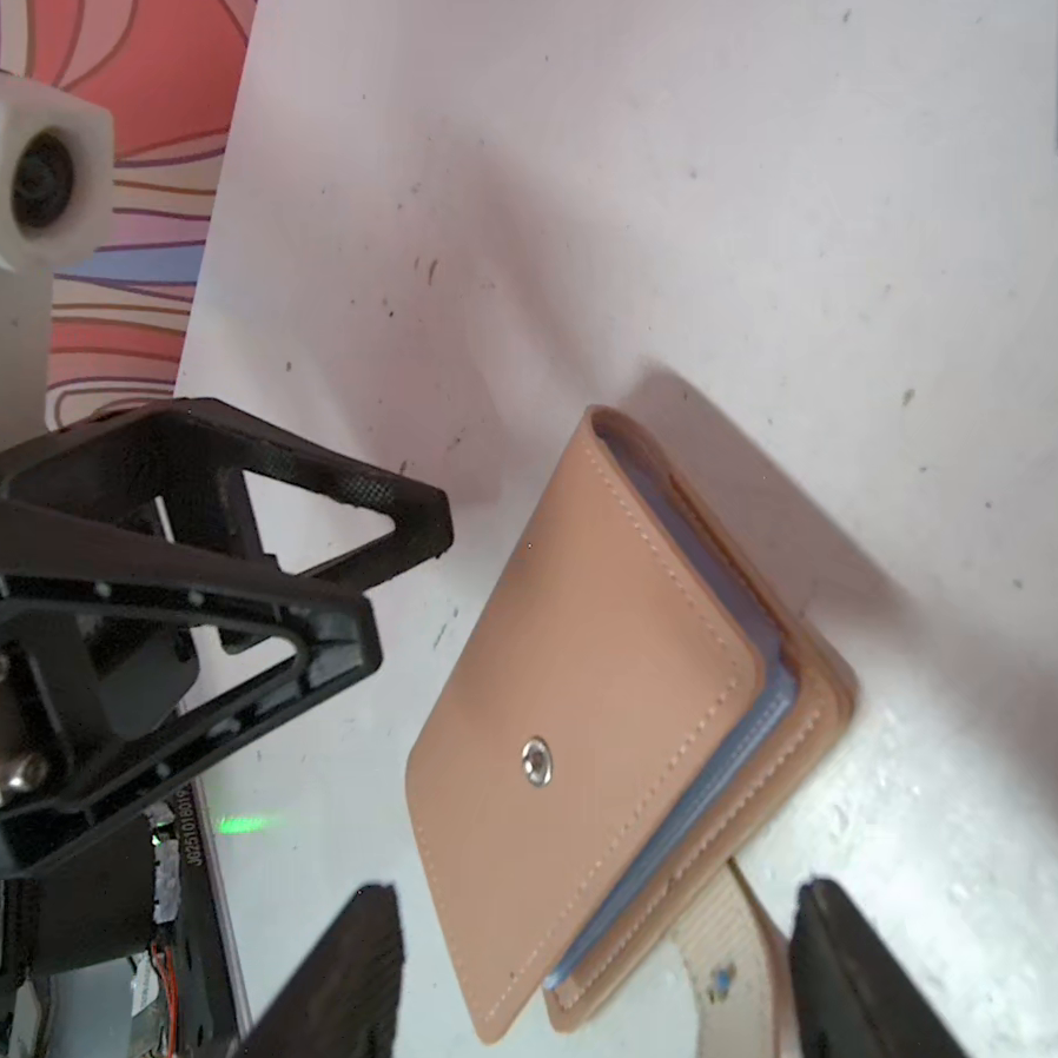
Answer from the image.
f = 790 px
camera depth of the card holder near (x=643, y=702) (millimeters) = 141
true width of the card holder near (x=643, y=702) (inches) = 2.9
